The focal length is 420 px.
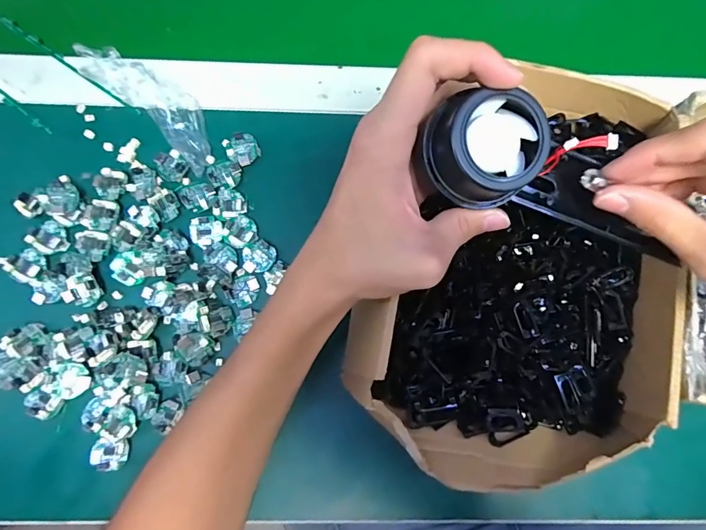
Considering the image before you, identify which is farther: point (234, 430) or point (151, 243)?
point (151, 243)

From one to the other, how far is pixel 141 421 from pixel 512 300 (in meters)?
0.266

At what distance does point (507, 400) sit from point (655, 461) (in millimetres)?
130

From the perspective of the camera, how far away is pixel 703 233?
0.179 metres

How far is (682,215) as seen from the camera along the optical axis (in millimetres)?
184

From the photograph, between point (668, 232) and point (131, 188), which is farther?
point (131, 188)

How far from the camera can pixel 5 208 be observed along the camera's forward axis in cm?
32.4

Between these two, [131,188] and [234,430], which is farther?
[131,188]

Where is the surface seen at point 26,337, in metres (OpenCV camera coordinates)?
(-0.223, 0.050, 0.307)

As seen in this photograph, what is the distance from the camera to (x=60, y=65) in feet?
1.158

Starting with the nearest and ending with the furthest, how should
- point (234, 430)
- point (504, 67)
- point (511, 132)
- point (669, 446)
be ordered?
point (504, 67), point (511, 132), point (234, 430), point (669, 446)

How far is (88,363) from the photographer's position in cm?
29.4

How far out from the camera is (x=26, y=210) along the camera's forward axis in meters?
0.317

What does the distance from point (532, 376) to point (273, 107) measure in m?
0.279

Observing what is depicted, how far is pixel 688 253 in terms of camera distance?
0.597ft

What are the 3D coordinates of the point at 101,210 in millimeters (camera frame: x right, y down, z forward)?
(-183, -40, 323)

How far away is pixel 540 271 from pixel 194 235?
0.248 metres

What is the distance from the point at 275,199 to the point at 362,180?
5.96 inches

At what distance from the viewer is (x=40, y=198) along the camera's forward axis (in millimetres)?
315

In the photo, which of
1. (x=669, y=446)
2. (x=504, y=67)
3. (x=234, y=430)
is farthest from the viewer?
(x=669, y=446)

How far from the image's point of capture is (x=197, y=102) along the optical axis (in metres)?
0.341

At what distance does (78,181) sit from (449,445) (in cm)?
32.7

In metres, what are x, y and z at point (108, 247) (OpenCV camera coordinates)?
(-0.175, -0.013, 0.318)
